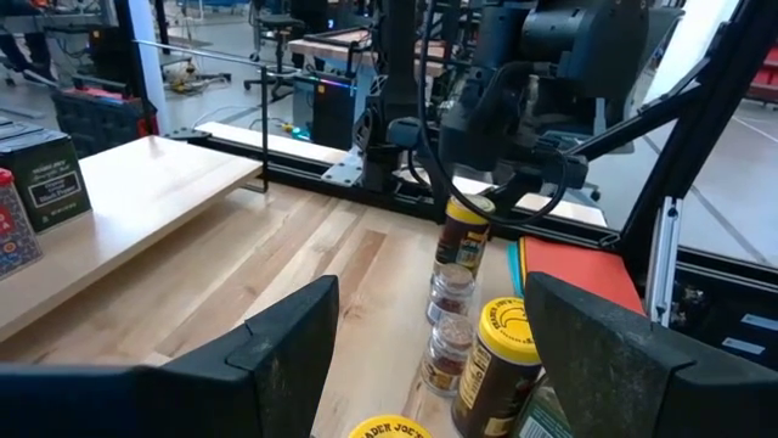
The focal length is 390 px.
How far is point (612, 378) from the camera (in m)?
0.07
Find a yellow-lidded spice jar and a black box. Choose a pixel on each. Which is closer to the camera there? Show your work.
Yellow-lidded spice jar: pixel (503, 359), depth ≈ 24.7 cm
Black box: pixel (39, 157), depth ≈ 34.8 cm
Compare the depths: 24.7 < 34.8
Closer: yellow-lidded spice jar
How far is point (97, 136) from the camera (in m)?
2.11
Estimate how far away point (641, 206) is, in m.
0.49
